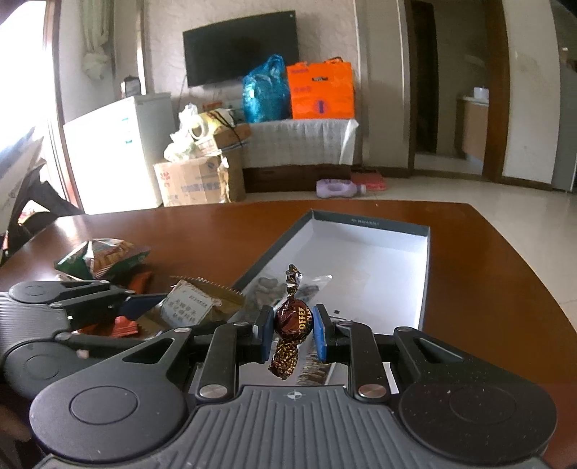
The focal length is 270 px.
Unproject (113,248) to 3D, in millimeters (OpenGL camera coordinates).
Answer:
(-250, -4, -308)

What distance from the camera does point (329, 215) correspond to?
1.221ft

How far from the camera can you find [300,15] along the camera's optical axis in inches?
59.68

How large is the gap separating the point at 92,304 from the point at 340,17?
230.0 cm

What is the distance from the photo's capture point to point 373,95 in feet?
5.843

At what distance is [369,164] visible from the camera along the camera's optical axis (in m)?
2.078

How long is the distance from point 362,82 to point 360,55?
0.227m

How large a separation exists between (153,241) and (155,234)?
0.028 meters

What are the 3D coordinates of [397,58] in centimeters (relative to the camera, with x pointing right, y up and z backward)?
(78.1, 142.9, -158.4)

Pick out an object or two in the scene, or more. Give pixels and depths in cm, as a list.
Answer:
- worktop (487, 288): 26.3 cm

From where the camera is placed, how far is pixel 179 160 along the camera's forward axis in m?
1.472

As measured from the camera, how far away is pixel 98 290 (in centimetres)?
16.1

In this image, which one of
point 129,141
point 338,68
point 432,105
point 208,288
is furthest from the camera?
point 432,105

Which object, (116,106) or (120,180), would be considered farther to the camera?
(120,180)

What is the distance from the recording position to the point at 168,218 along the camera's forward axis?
1.669 feet

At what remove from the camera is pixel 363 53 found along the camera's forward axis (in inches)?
63.38

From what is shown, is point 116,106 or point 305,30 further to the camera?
point 305,30

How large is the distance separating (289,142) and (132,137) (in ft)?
3.617
